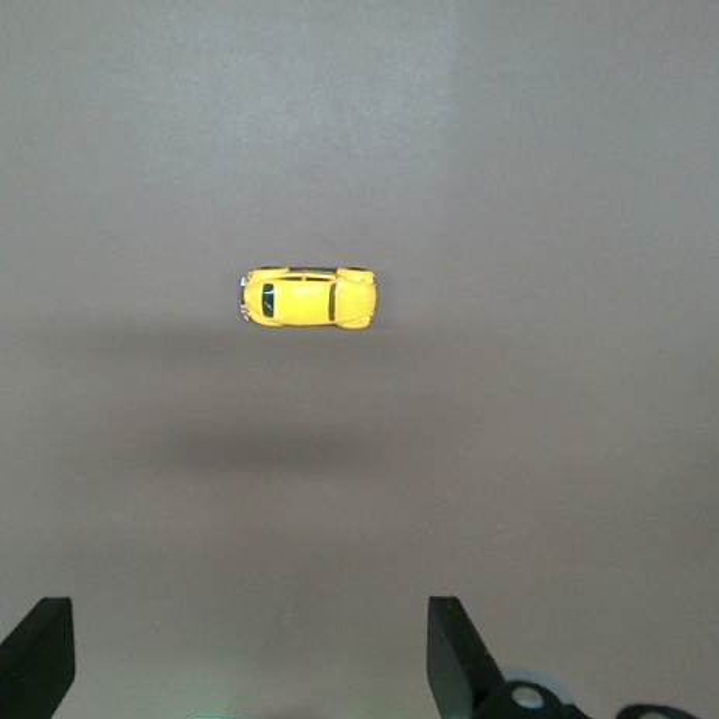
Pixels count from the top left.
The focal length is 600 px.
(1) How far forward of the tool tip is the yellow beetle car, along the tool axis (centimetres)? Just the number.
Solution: 31.0
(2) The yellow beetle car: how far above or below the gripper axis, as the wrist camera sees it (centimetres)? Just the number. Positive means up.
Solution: +10.0
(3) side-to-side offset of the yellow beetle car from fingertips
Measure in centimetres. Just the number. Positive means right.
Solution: +0.2
